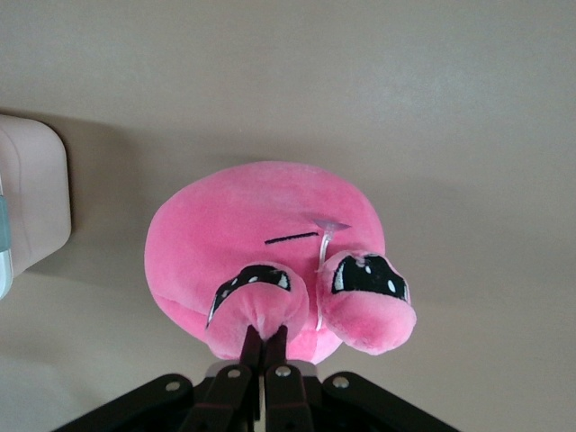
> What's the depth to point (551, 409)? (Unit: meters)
0.501
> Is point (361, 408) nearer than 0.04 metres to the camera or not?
No
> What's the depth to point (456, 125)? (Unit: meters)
0.412
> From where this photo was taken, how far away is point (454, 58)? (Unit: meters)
0.392
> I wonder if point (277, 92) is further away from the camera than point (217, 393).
Yes
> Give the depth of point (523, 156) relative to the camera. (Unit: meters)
0.410
